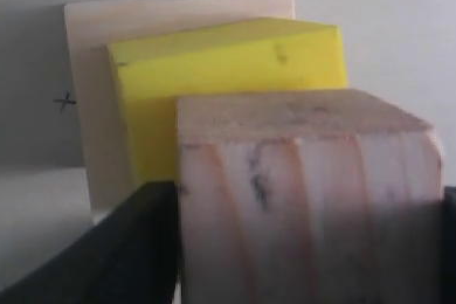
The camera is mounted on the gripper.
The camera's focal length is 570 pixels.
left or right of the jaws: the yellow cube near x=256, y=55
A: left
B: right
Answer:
A
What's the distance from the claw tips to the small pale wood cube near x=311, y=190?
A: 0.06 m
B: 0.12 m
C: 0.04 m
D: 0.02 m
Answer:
D
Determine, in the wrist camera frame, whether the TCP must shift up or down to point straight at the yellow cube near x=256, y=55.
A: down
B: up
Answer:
B
